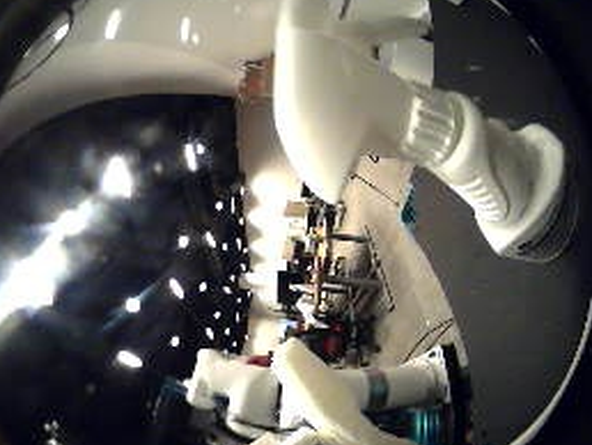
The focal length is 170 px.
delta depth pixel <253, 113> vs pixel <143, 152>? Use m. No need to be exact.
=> The gap is 2.5 m.
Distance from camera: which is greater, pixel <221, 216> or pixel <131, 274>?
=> That would be pixel <221, 216>.
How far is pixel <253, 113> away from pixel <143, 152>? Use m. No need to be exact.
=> Roughly 3.5 m in a straight line.
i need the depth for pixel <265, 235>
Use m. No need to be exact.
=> 6.7 m.
